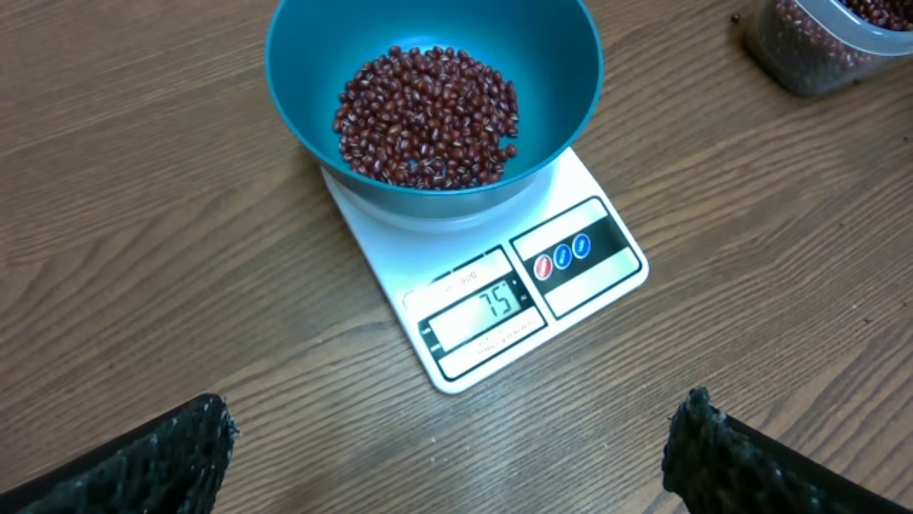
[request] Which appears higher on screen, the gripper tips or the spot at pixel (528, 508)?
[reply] the gripper tips
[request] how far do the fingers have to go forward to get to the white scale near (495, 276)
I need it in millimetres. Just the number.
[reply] 171
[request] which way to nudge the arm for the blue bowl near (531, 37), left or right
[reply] right
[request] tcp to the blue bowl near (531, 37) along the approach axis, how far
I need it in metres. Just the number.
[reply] 0.238
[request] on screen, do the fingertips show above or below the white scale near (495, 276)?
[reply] below
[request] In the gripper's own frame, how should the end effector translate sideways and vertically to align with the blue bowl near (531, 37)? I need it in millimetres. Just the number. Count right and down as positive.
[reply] (44, -69)
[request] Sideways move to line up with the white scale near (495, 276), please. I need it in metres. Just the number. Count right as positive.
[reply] 0.022
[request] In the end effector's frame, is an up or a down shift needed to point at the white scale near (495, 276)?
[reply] down
